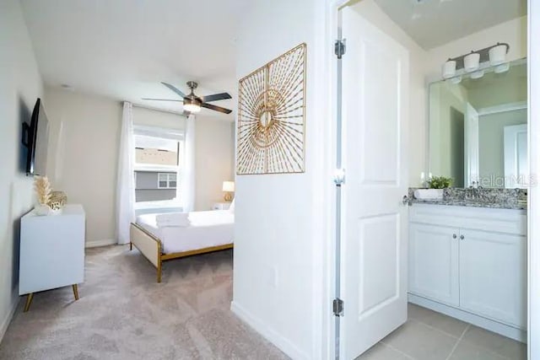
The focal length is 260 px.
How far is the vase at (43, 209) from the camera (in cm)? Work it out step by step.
Endpoints: (33, 209), (51, 210)
True size ~ 16.1 cm
Apparent size = sqrt((51 - 33)**2 + (210 - 209)**2) = 18 px
Distance = focal length * true size / apparent size = 260 * 16.1 / 18 = 232.6 cm
